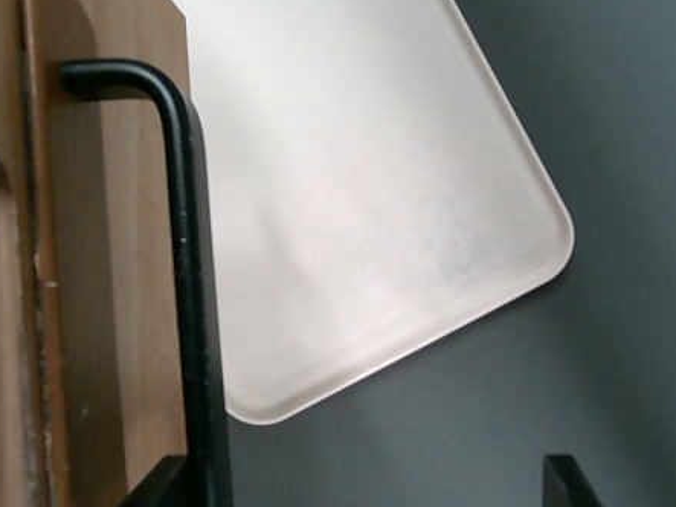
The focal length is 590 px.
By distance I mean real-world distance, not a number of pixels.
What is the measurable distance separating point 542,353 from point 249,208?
0.768 feet

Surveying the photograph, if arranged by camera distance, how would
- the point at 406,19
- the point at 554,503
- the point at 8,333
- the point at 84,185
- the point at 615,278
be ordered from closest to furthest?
the point at 554,503, the point at 8,333, the point at 84,185, the point at 615,278, the point at 406,19

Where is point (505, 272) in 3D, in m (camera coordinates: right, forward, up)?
(0.120, 0.409, -0.014)

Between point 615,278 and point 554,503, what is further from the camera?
point 615,278

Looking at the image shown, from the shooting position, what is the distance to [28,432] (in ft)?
0.451

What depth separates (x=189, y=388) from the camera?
0.480 feet

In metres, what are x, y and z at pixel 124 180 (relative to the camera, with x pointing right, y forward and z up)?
(-0.064, 0.187, 0.022)

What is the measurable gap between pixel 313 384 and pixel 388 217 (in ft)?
0.427

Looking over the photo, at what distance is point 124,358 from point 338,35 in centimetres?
32.7

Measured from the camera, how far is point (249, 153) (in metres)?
0.436

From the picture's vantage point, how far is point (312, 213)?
428 millimetres

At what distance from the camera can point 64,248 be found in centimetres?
15.2

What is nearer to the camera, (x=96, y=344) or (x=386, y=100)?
(x=96, y=344)

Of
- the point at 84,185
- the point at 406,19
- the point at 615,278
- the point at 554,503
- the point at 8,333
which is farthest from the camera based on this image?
the point at 406,19

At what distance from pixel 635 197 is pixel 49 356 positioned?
1.259 feet

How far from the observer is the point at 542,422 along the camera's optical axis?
401 millimetres

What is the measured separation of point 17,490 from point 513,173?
0.355m

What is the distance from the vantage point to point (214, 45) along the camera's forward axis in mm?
442

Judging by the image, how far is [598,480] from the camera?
0.394 m

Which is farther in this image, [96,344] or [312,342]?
[312,342]

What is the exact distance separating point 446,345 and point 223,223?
7.19 inches

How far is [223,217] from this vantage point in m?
0.436

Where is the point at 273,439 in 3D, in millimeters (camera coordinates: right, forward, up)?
(-45, 425, -133)
